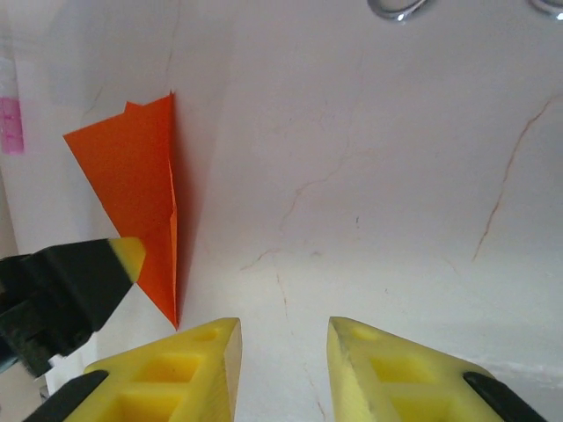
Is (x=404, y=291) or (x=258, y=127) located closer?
(x=404, y=291)

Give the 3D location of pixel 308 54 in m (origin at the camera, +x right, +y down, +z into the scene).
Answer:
(0.016, -0.091, 0.199)

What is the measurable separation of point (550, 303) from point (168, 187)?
0.867ft

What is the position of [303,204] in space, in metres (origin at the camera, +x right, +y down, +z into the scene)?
(0.015, -0.004, 0.216)

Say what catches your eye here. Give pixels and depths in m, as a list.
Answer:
- plane [142,198]: 0.287 m

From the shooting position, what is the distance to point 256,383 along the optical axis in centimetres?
26.8

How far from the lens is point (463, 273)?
0.532 feet

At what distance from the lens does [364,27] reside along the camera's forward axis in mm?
176

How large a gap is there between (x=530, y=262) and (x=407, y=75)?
100mm

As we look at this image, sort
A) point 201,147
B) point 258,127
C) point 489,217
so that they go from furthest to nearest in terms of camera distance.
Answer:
point 201,147, point 258,127, point 489,217

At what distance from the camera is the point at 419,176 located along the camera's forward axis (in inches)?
6.64

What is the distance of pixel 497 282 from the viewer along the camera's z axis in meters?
0.153

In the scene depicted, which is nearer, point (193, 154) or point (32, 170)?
point (193, 154)

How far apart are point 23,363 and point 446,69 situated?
0.869 feet

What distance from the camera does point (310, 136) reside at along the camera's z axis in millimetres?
206

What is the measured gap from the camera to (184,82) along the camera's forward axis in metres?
0.273

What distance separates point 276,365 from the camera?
25.1 centimetres

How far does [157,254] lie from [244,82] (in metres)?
0.165
